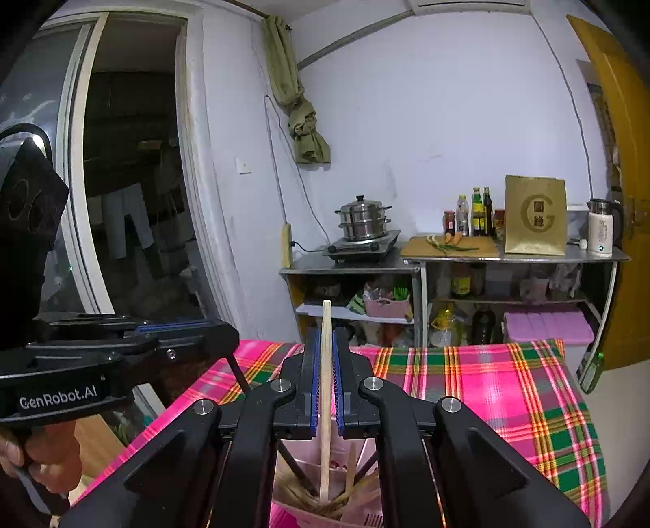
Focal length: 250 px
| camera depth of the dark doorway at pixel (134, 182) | 1.94 m. |
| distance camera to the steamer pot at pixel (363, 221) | 1.22 m. |
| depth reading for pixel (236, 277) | 1.15 m. |
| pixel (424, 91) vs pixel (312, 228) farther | Pixel (312, 228). |
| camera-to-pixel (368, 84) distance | 1.19 m. |
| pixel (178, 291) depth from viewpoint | 2.57 m. |
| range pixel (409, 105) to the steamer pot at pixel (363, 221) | 0.77 m. |
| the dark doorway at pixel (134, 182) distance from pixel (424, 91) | 2.71 m. |
